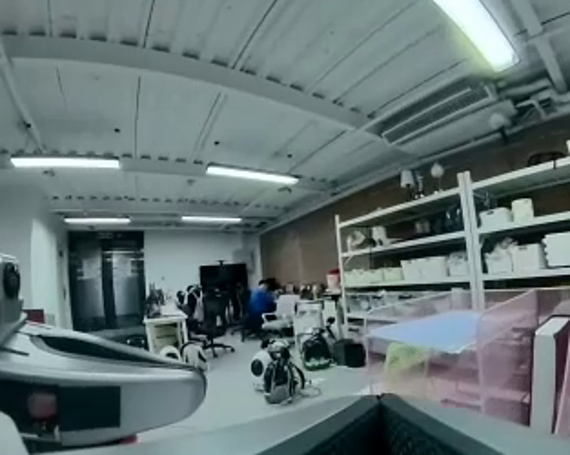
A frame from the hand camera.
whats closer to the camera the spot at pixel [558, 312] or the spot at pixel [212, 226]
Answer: The spot at pixel [558, 312].
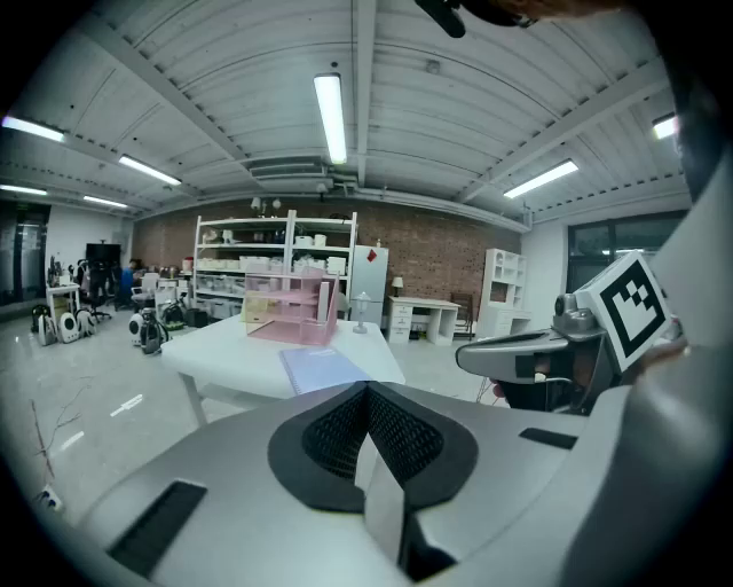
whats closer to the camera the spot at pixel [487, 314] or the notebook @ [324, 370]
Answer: The notebook @ [324, 370].
